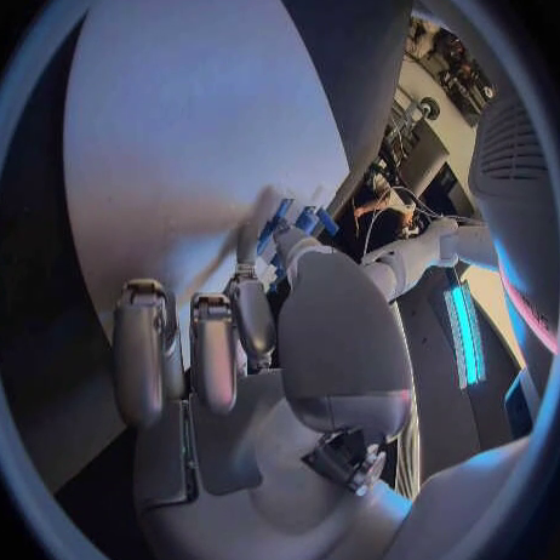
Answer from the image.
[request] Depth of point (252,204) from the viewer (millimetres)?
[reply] 109 mm
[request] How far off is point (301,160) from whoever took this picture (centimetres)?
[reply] 11.9 cm
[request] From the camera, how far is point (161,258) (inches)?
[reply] 2.7 in
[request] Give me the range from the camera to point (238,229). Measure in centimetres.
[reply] 11.5 cm
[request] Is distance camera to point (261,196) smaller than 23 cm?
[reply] yep
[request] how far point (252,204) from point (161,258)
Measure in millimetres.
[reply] 66 mm
